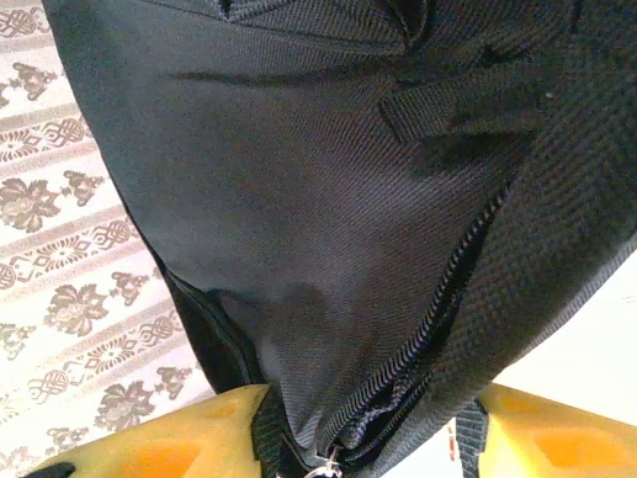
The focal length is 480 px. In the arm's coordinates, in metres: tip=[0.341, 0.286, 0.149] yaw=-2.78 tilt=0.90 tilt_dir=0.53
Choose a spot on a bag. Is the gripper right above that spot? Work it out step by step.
Bag: at (311, 145)
Going straight down, the gripper lands at: (399, 381)
Error right in the image ≈ -0.064 m
Error up in the image ≈ 0.023 m
Image right, in the arm's axes = (cos(yaw), sin(yaw)) = (cos(-2.78), sin(-2.78)) = (-0.935, -0.354)
Image up, in the arm's axes = (-sin(yaw), cos(yaw)) = (0.354, -0.935)
Move = error right · image right + error up · image up = -0.064 · (-0.935, -0.354) + 0.023 · (0.354, -0.935) = (0.068, 0.001) m
New position = tip + move = (0.341, 0.286) + (0.068, 0.001) = (0.409, 0.287) m
Distance to move = √(0.068² + 0.001²) = 0.068 m
Lined up (within 0.02 m)? 0.068 ≥ 0.02, so no
